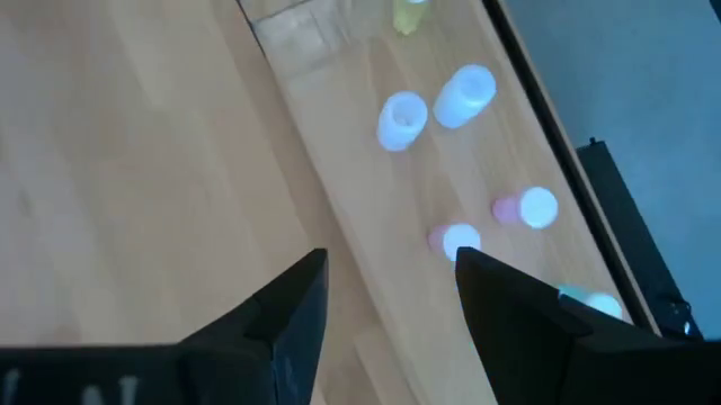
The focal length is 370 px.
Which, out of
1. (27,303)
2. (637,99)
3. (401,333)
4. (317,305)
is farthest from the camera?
(637,99)

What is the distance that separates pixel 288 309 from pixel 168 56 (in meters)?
0.379

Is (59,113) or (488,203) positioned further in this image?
(59,113)

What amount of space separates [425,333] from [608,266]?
0.170m

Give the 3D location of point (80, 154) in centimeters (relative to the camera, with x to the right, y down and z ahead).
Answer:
(-27.4, -4.3, 35.3)

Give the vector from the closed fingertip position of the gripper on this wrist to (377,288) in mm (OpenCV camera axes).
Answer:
(5, 56, 193)

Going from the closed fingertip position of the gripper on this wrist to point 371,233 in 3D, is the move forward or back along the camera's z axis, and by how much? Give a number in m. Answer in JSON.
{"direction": "forward", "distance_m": 0.196}

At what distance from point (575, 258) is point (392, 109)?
19.8 centimetres

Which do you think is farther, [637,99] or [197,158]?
[637,99]

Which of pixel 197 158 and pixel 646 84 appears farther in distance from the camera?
pixel 646 84

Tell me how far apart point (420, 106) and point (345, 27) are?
119 millimetres

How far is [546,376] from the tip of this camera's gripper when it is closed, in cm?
5.3

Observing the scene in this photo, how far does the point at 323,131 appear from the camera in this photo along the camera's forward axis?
311 millimetres

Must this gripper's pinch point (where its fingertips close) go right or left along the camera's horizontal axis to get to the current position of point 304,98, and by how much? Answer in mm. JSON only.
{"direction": "left", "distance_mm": 58}

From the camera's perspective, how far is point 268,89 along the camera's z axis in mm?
358

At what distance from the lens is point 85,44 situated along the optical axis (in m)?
0.358

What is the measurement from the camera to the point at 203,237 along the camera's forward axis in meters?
0.349

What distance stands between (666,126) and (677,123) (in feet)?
0.135

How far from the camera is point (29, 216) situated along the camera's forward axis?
34.9 cm

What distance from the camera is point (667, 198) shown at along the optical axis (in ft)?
3.955

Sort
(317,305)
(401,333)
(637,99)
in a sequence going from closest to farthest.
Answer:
1. (317,305)
2. (401,333)
3. (637,99)

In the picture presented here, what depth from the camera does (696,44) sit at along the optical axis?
124.2 cm

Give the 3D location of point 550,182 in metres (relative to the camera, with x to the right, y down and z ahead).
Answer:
(0.160, -0.013, 0.304)

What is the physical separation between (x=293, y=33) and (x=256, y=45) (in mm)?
64

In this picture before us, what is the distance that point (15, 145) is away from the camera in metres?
0.352

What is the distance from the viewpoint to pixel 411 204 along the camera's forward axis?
30.6 centimetres

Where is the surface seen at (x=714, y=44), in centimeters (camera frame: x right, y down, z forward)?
(122.4, -53.1, 124.3)
